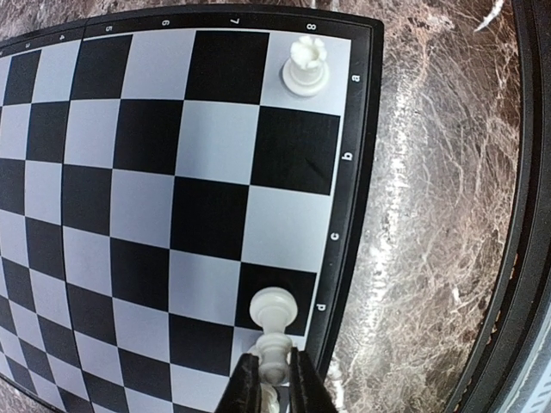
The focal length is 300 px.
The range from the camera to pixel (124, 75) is 11.3 centimeters.
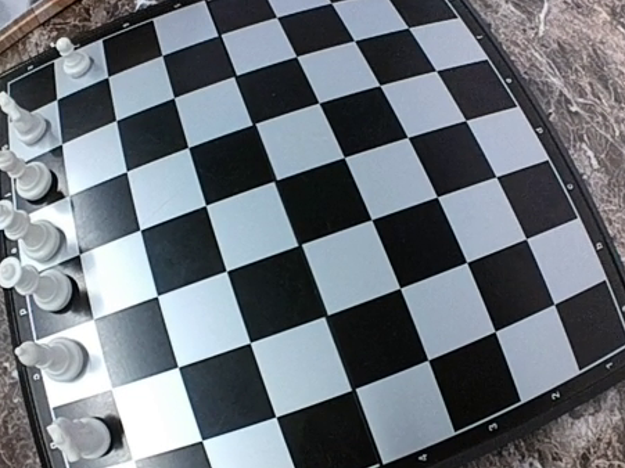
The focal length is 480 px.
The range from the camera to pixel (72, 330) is 18.7 centimeters.
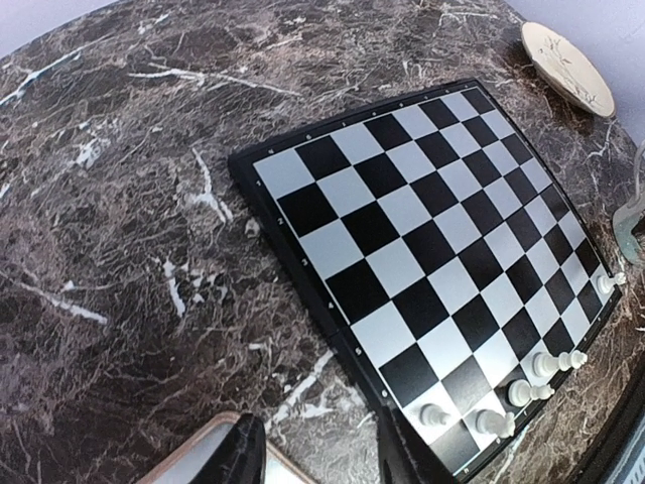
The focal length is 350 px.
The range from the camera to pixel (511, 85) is 35.7 centimeters.
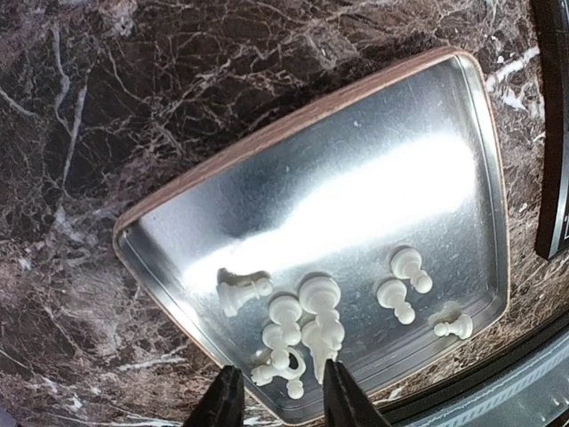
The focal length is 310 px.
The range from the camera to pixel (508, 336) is 19.1 centimeters.
